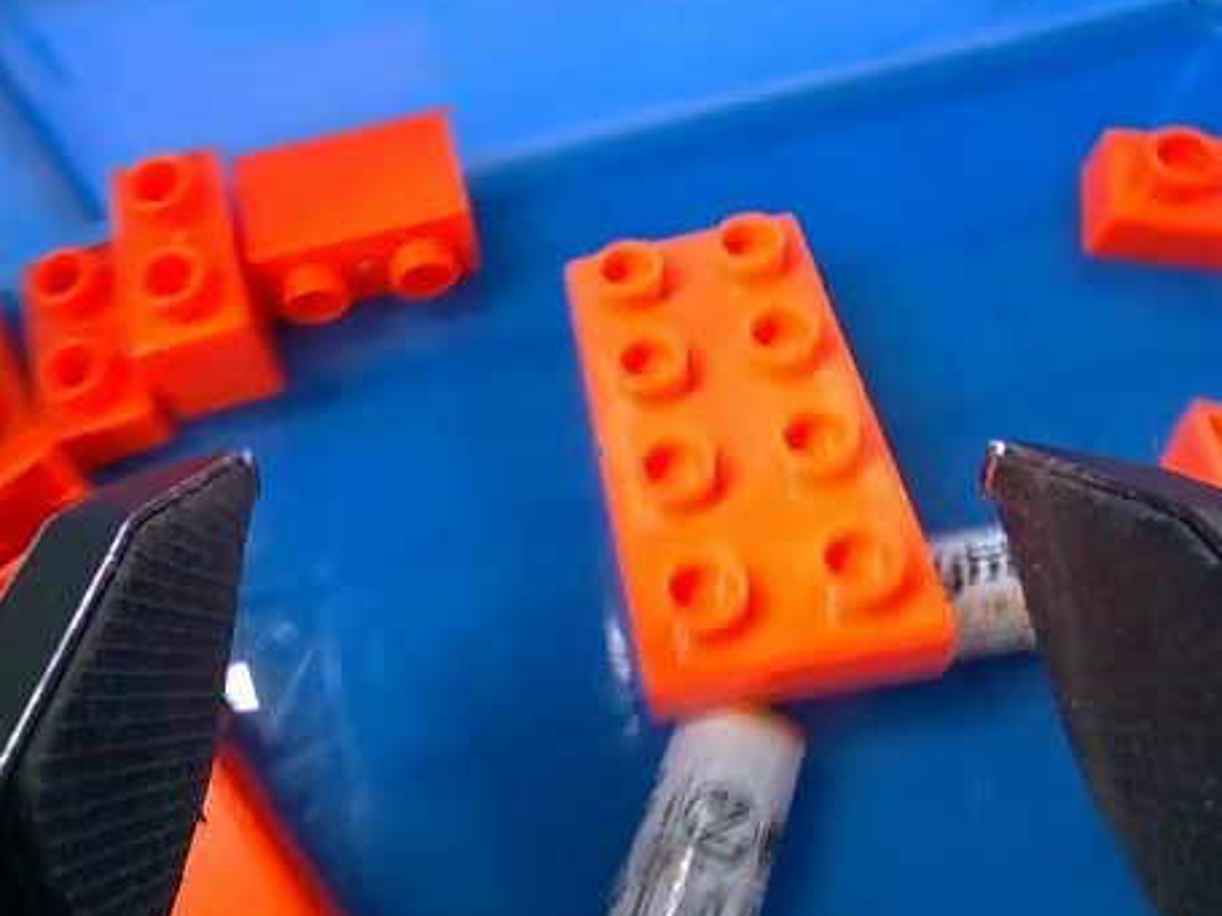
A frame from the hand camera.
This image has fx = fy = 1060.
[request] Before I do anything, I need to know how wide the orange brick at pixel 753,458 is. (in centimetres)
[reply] About 3.4 centimetres across.
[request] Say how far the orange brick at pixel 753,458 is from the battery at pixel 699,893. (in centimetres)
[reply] It's about 5.0 centimetres.
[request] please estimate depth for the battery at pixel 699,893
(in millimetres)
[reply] Roughly 111 millimetres.
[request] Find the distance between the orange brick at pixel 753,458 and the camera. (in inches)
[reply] It's 5.1 inches away.
